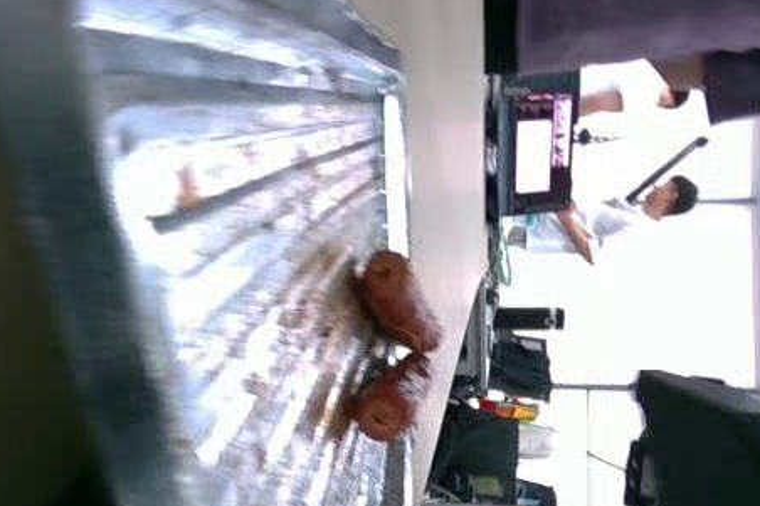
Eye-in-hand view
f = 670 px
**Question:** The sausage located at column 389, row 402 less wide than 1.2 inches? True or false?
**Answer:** True

